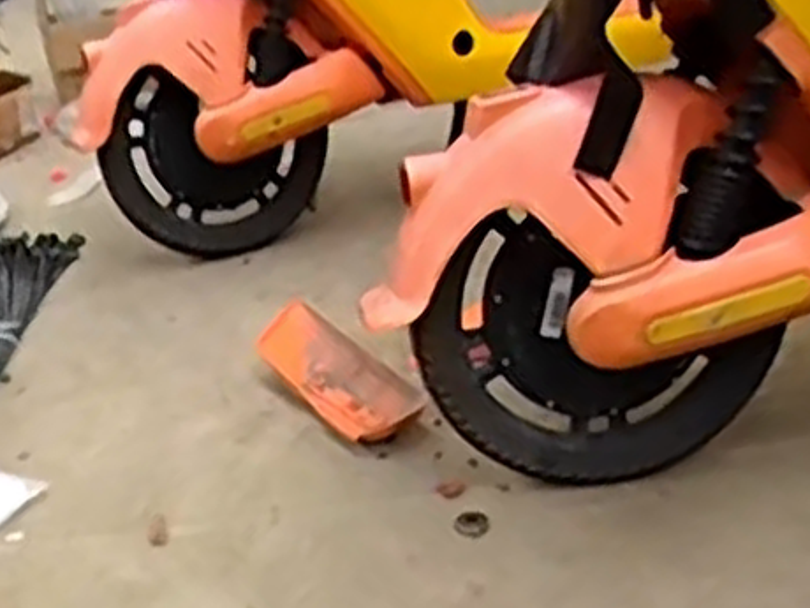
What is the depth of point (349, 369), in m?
1.521
